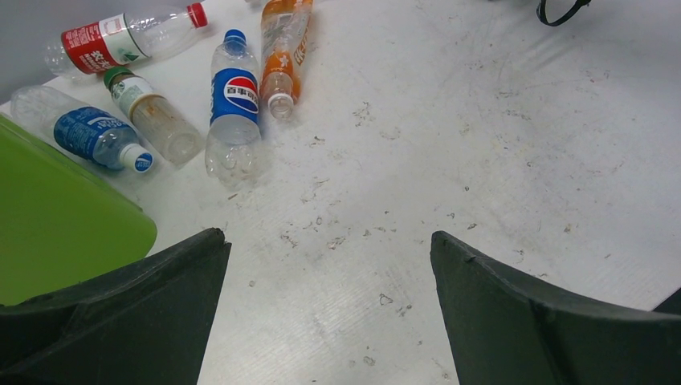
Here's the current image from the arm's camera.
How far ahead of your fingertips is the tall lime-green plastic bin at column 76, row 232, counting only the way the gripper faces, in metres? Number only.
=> 0.086
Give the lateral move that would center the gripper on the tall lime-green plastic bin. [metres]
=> left: 0.231
